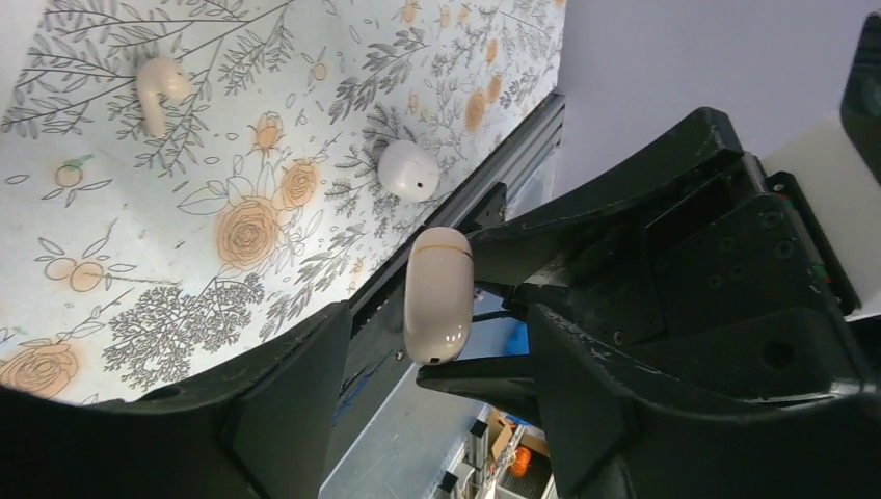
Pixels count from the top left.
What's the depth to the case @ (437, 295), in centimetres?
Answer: 14.4 centimetres
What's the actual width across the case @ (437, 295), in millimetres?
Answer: 24 millimetres
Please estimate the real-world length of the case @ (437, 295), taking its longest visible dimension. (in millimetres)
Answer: 47 millimetres
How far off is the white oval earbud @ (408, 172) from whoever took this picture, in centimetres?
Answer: 32.1 centimetres
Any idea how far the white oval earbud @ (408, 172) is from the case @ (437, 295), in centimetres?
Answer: 19.3 centimetres
